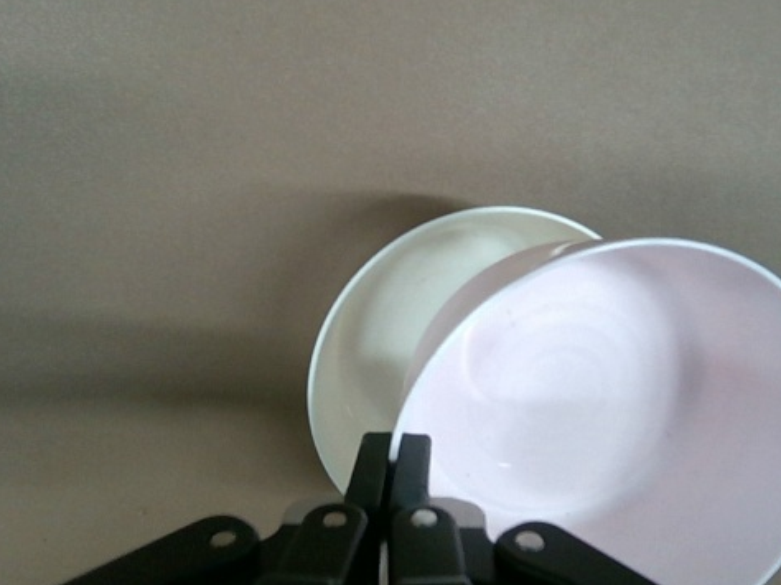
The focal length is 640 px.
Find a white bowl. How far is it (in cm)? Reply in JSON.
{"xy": [376, 322], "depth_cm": 23.1}
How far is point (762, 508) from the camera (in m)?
0.171
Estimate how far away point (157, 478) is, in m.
0.229
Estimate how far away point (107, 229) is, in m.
0.210
